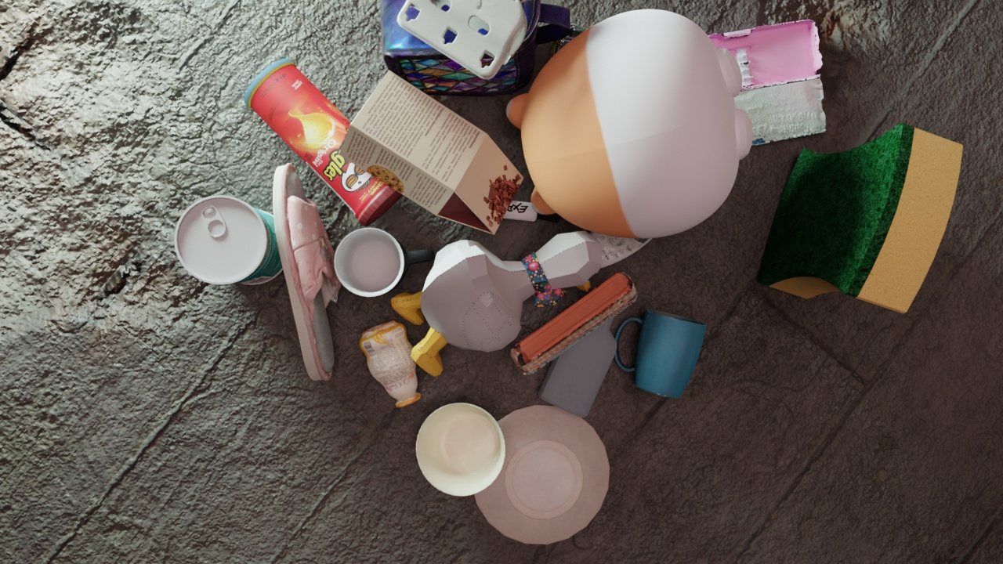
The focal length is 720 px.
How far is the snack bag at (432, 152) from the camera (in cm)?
86.9
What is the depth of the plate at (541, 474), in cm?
96.4
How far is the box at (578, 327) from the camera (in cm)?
92.4
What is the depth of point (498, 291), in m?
0.82
